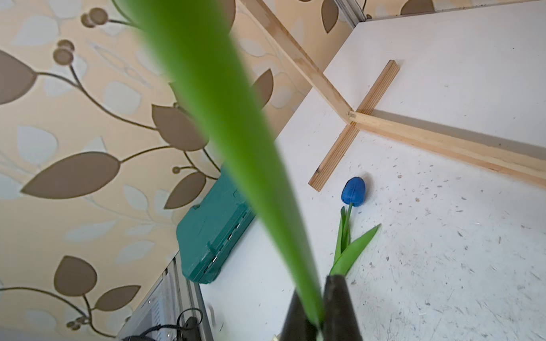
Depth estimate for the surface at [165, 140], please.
64.1 cm
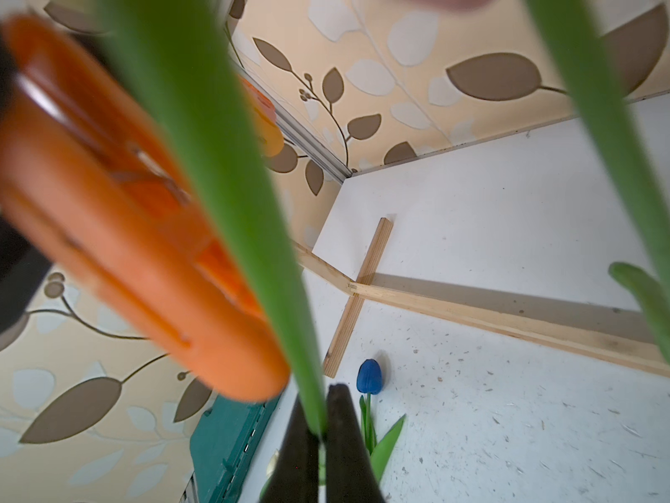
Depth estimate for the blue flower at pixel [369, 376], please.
37.3 cm
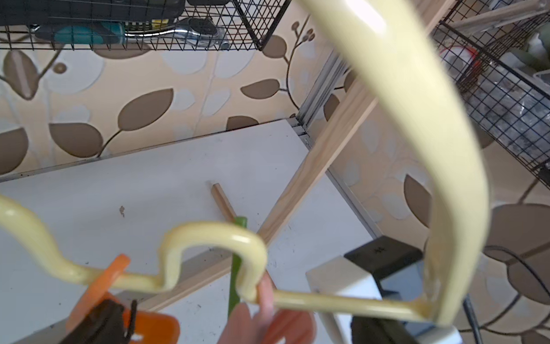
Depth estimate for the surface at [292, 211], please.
38.3 cm
